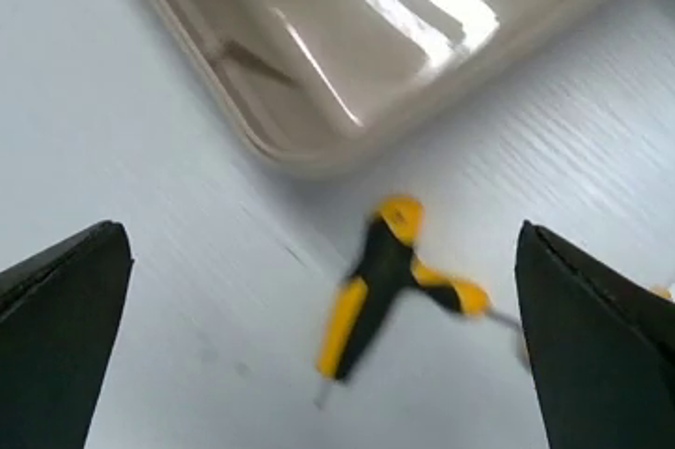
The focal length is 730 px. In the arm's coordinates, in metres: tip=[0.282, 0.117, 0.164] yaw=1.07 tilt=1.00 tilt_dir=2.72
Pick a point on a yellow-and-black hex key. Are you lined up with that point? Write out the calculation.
Yellow-and-black hex key: pixel (390, 269)
Where the gripper would land, going straight down: (376, 240)
Offset right in the picture ≈ 0.006 m
Offset up in the picture ≈ -0.011 m
Picture right, in the arm's axes = (cos(yaw), sin(yaw)) = (cos(1.07), sin(1.07)) = (0.480, 0.877)
Picture up, in the arm's axes = (-sin(yaw), cos(yaw)) = (-0.877, 0.480)
Move = offset right × picture right + offset up × picture up = 0.006 × (0.480, 0.877) + (-0.011) × (-0.877, 0.480) = (0.013, 0.000) m
New position = tip + move = (0.282, 0.117) + (0.013, 0.000) = (0.295, 0.117) m
Length of the move = √(0.013² + 0.000²) = 0.013 m
Lined up (within 0.02 m)? 0.013 < 0.02, so yes
